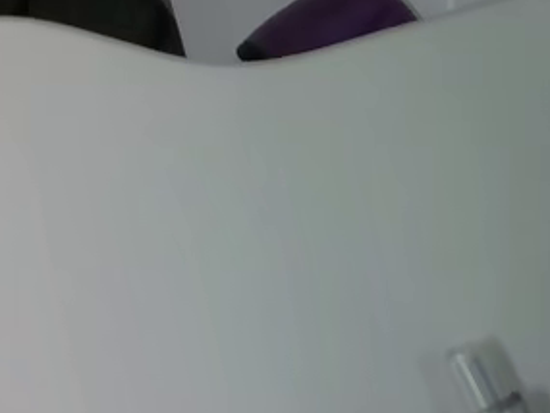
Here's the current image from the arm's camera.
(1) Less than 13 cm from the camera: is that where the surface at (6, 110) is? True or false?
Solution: False
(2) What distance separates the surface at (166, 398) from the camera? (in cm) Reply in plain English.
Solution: The camera is separated from the surface at (166, 398) by 20.9 cm.
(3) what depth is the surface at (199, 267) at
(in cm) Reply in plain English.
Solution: The surface at (199, 267) sits 21.3 cm from the camera.
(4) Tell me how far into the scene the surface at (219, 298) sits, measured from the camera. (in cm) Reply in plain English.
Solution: The camera is separated from the surface at (219, 298) by 21.1 cm.
